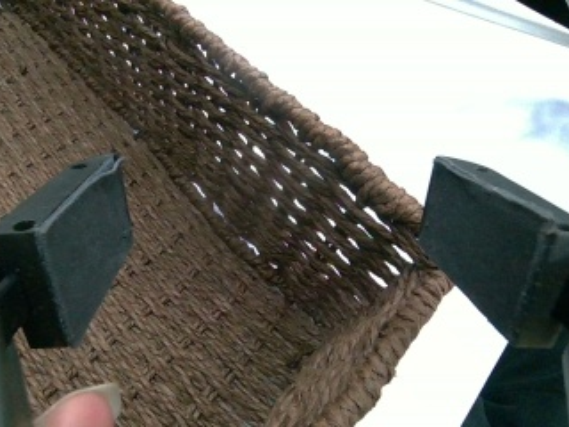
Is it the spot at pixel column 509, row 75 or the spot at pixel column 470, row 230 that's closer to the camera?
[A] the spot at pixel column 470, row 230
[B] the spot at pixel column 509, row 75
A

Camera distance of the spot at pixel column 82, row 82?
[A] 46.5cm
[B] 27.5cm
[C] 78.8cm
B

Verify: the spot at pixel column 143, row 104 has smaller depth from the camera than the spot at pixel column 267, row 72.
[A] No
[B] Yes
B

